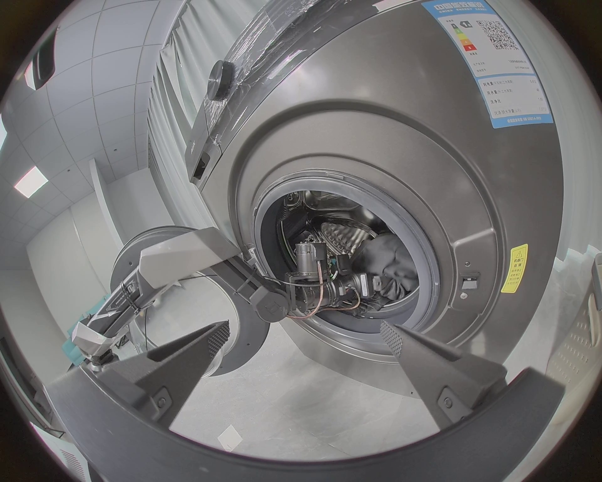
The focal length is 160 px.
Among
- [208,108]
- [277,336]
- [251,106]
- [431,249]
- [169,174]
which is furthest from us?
[169,174]

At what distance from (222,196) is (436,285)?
0.389 m

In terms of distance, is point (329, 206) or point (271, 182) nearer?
point (271, 182)

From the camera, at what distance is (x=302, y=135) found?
0.156 m

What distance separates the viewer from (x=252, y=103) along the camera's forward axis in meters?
0.156

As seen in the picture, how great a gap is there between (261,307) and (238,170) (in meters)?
0.221

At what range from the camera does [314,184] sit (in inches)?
6.99

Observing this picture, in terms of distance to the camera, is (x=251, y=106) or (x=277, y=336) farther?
(x=277, y=336)

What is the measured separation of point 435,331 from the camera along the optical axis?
168 mm

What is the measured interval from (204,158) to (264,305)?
301mm

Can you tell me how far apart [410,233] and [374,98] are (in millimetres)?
123

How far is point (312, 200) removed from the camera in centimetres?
57.4

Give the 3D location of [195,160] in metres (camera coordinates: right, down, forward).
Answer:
(-0.232, -0.175, 0.297)

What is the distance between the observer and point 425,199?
119 mm

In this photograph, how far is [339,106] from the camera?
4.57 inches

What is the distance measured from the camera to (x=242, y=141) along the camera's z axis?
0.656 feet

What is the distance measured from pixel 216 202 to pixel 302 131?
28.8 centimetres

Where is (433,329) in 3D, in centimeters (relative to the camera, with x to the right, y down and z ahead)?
(18.1, 12.3, 16.8)

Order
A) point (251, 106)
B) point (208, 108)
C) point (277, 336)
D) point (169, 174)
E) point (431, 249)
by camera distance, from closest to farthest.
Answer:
point (431, 249), point (251, 106), point (208, 108), point (277, 336), point (169, 174)

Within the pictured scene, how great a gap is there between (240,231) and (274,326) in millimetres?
743

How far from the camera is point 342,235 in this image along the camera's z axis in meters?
0.555

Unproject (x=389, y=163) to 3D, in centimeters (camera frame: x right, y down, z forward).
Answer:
(7.7, -6.7, 12.3)

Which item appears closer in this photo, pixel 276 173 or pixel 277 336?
pixel 276 173
